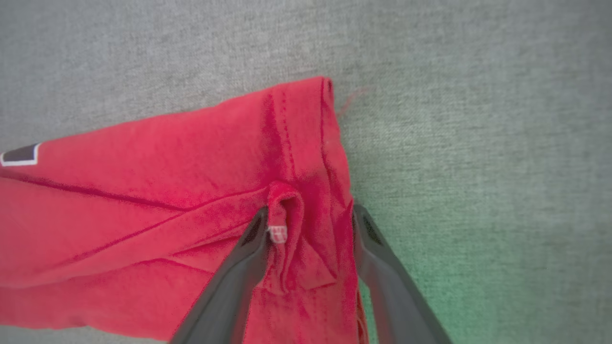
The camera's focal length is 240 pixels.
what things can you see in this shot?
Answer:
red fabric, dark gripper fingers, grey-green surface
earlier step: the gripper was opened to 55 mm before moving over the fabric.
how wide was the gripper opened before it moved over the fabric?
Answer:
55 mm
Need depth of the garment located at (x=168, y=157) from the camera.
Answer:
That's 105 millimetres.
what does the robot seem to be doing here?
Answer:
it seems to be handling or folding a piece of red fabric on a flat surface.
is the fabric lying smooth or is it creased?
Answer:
creased and bunched up
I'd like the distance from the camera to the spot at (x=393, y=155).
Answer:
I'd say 90 millimetres.
